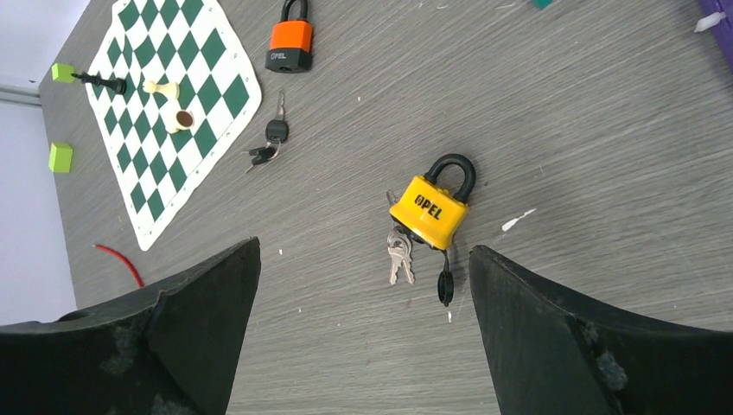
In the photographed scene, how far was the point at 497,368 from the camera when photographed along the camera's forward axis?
0.381ft

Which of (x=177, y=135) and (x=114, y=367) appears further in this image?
(x=177, y=135)

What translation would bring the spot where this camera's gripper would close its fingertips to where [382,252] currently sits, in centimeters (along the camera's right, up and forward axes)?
(1.5, -2.1, 16.9)

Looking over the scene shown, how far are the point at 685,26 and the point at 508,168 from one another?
0.118 m

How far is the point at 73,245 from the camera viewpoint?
2.304 feet

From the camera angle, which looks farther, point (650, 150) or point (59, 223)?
point (59, 223)

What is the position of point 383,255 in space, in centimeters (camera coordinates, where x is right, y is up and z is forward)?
(1.3, -4.0, 31.8)

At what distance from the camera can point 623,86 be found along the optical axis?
21.9cm

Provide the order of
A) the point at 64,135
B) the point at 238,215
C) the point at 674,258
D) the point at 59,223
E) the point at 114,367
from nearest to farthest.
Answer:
the point at 114,367 < the point at 674,258 < the point at 238,215 < the point at 64,135 < the point at 59,223

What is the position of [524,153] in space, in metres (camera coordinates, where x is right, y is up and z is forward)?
(0.105, 0.037, 0.252)

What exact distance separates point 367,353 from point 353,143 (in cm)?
18.6

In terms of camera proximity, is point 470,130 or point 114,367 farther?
point 470,130

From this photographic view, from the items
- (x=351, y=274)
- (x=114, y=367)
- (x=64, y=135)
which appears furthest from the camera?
(x=64, y=135)

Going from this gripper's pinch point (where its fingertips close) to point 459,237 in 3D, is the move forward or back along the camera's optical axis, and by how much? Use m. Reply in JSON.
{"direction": "forward", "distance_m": 0.130}

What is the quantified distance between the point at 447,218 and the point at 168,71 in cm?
43.5

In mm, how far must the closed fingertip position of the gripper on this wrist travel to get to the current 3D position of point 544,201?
155

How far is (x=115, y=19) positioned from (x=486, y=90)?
59.9 centimetres

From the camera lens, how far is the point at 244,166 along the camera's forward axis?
0.414 meters

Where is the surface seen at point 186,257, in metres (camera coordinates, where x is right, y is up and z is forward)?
(-0.239, -0.064, 0.488)

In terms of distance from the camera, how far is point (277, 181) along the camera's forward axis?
38.5cm

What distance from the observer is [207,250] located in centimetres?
46.0

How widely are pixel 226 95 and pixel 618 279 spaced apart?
409mm

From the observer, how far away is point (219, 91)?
43.2cm

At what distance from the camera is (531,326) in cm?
9.2

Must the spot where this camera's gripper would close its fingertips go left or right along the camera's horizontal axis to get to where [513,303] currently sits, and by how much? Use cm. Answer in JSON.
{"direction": "right", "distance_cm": 4.3}

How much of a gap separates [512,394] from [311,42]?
337 millimetres

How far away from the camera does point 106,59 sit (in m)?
0.589
